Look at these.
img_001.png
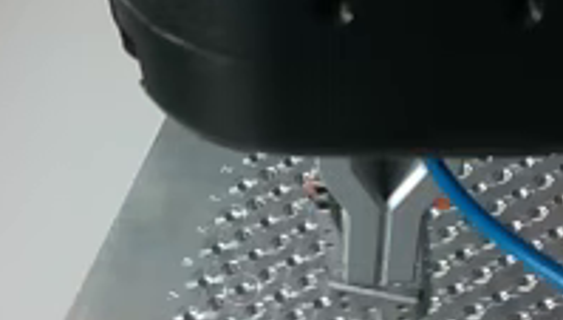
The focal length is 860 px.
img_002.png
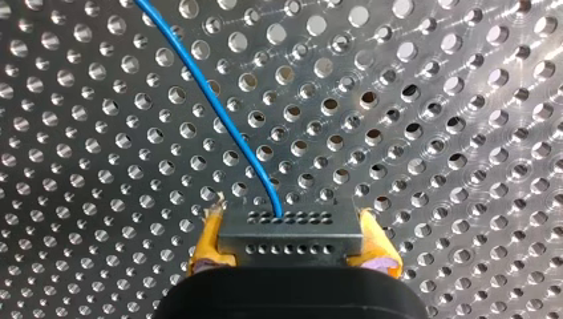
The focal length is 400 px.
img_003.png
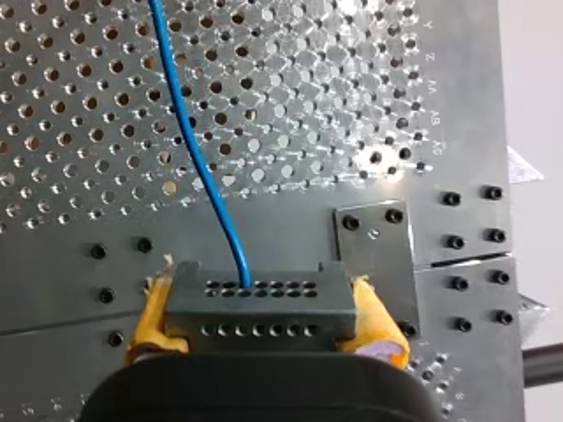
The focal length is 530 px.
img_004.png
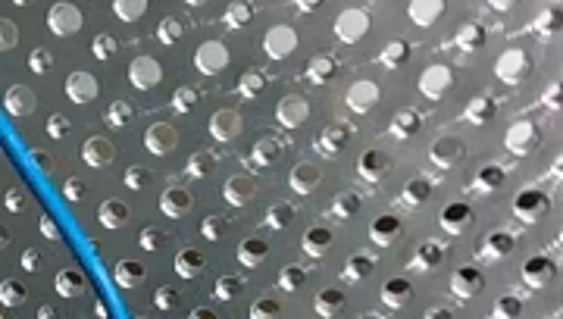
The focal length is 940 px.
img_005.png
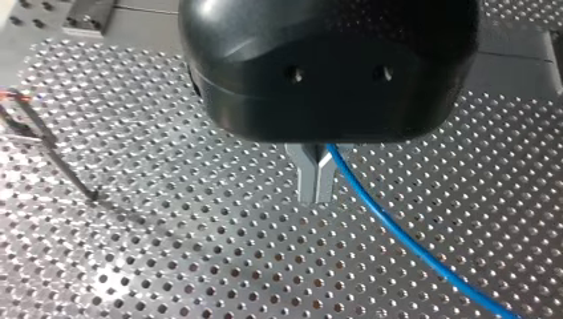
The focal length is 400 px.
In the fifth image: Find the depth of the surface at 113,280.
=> 377 mm
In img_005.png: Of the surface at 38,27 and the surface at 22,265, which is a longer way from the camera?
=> the surface at 38,27
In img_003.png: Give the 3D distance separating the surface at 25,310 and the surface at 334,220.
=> 215 mm
